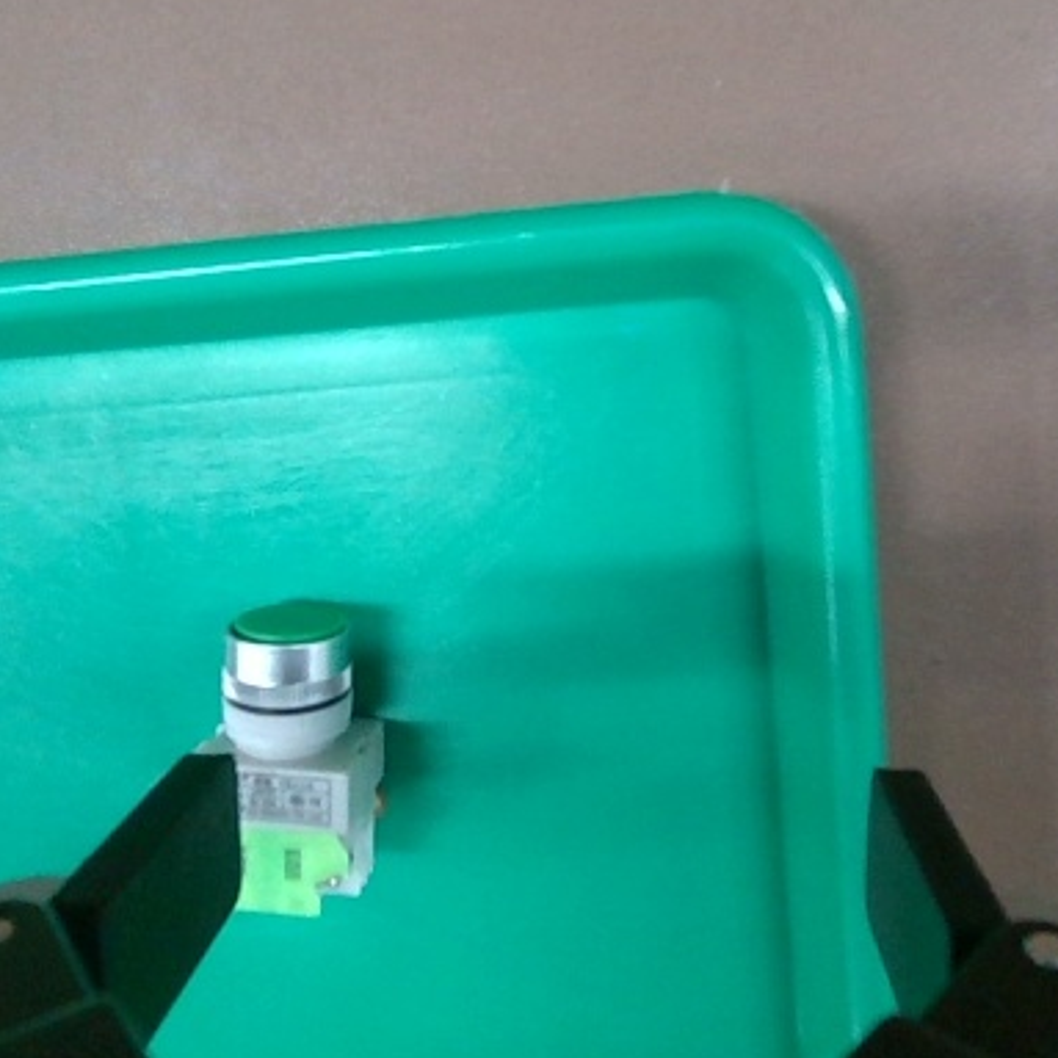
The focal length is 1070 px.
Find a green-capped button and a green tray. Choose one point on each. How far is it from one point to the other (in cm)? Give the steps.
Green-capped button: pixel (296, 620), depth ≈ 24.2 cm
Green tray: pixel (548, 437), depth ≈ 24.6 cm
Gap across the image ≈ 7.0 cm
Depth gap = 24.6 − 24.2 = 0.4 cm
Distance = √(gap across the image² + depth gap²) = √(7.0² + 0.4²) = 7.0 cm
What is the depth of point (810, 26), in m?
0.232
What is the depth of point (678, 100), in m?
0.235
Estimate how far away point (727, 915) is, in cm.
26.1
